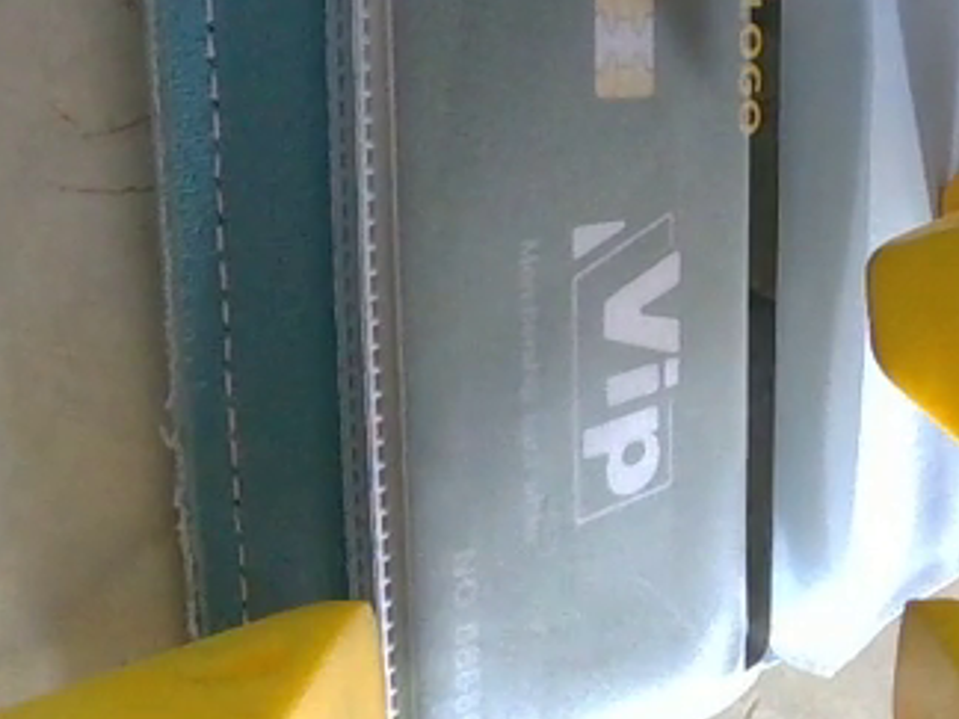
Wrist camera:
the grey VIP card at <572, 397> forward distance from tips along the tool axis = 2.7cm
